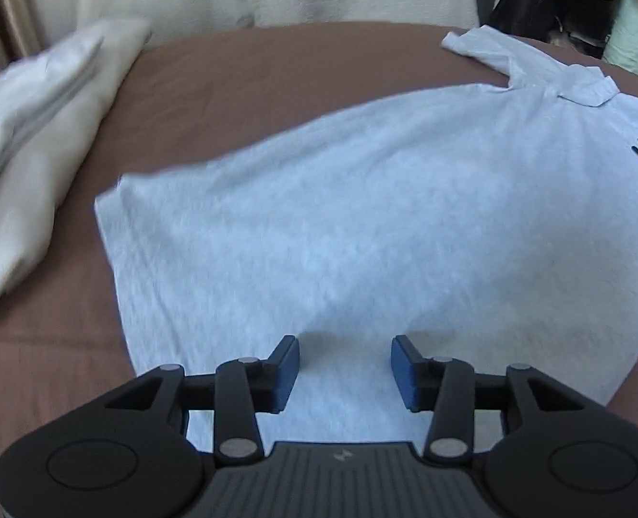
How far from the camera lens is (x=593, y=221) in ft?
0.663

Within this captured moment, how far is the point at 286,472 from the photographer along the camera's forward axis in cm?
5.5

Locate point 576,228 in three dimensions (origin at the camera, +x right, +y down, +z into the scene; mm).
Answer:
(176, -23, 199)

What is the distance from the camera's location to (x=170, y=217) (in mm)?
211

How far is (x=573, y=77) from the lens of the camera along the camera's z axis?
320 mm

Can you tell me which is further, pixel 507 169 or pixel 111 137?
pixel 111 137

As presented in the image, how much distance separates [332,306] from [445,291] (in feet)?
0.194

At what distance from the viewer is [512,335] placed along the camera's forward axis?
0.537 feet

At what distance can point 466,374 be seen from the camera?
0.091 m

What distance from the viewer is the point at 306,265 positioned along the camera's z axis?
19.0 cm

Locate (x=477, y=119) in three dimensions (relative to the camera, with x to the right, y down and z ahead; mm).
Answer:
(128, -116, 257)

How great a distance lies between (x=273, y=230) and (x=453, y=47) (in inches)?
12.84

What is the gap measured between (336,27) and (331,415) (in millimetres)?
459

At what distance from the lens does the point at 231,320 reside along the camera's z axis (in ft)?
0.583

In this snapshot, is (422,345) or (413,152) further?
(413,152)

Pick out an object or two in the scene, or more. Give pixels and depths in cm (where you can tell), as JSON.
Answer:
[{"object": "pale blue shirt", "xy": [384, 214], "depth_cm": 20.5}, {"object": "brown bed", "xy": [265, 75]}]

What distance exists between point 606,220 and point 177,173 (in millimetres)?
310
